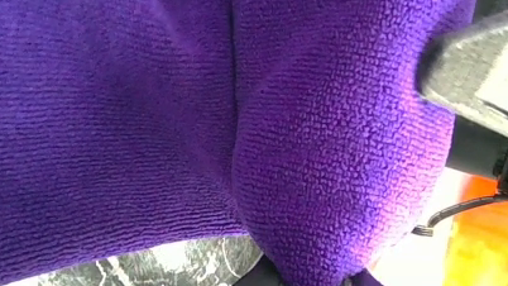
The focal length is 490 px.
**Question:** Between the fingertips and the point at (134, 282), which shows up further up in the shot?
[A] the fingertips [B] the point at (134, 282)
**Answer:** [A]

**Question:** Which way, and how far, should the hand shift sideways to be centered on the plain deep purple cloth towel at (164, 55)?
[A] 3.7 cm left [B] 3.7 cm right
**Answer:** [A]

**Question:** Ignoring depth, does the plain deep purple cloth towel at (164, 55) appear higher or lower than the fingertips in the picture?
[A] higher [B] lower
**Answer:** [A]

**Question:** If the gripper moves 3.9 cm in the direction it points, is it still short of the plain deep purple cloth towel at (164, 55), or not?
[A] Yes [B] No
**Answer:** [B]

